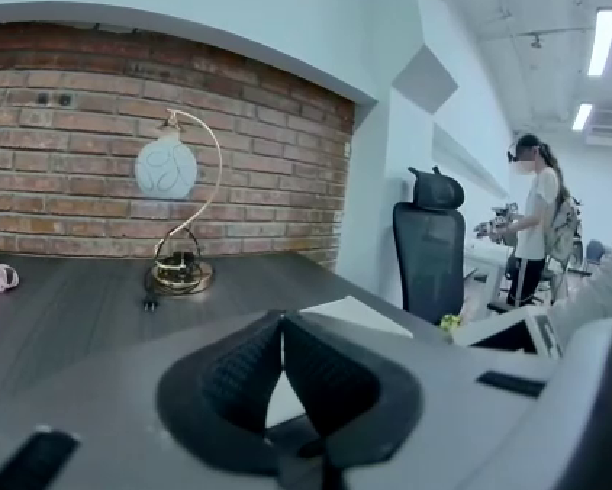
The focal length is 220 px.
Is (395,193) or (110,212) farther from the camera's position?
(395,193)

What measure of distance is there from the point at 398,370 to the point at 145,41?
2.715 feet

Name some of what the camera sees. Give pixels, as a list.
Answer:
- person (537,218)

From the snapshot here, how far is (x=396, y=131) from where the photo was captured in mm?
799

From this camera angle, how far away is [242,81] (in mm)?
569

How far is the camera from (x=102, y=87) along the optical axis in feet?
1.124

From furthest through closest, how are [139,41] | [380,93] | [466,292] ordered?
[466,292]
[380,93]
[139,41]

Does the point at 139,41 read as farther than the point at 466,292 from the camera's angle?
No

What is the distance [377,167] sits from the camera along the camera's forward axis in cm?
83.2

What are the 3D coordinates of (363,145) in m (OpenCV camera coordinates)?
(0.256, -0.422, 0.871)

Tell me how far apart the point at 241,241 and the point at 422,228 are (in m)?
0.683

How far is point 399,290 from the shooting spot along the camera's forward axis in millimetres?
1041

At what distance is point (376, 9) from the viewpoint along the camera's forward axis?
2.091 ft

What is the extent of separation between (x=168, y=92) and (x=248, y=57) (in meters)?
0.274

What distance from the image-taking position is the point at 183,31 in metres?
0.354

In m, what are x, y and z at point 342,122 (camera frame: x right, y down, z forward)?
(0.174, -0.534, 0.862)

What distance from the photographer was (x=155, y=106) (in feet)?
1.480

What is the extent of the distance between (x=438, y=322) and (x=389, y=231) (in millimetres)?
446
